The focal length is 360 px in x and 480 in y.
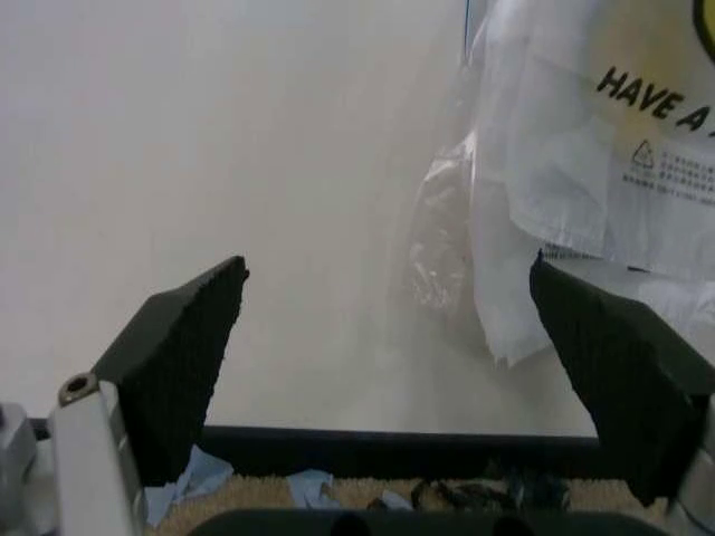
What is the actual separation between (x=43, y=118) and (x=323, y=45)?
0.232 meters

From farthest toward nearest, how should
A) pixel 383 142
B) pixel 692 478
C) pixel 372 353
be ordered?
pixel 372 353, pixel 383 142, pixel 692 478

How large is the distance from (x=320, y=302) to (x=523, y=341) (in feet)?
0.614

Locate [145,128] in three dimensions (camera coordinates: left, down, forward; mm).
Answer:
(174, -90, 301)

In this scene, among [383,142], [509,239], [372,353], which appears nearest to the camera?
[509,239]

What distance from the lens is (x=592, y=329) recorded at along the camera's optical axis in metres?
0.091

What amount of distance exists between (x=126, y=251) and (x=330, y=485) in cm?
27.9

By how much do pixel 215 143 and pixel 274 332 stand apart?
0.480 ft

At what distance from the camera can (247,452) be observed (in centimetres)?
39.2

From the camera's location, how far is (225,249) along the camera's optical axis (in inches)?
13.36

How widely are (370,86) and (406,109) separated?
3.6 centimetres

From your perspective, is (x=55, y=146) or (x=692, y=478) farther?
(x=55, y=146)

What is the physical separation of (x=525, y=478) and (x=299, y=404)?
0.293m

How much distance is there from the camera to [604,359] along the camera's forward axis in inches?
3.45

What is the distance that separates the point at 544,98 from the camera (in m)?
0.262

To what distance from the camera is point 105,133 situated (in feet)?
0.978

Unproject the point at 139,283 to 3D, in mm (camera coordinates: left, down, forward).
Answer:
(201, 8, 337)

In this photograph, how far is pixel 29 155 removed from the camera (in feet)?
0.971

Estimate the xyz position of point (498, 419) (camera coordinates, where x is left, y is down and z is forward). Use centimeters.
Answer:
(-17.5, 13.3, 43.4)

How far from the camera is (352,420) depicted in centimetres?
40.8

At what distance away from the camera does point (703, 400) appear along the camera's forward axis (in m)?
0.067

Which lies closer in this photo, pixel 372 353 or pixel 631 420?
pixel 631 420

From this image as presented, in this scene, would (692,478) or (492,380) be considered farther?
(492,380)
